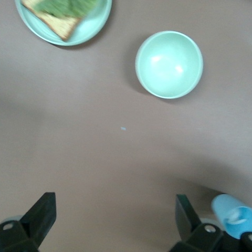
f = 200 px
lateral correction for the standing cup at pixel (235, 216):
Right
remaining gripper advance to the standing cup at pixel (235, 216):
264 millimeters
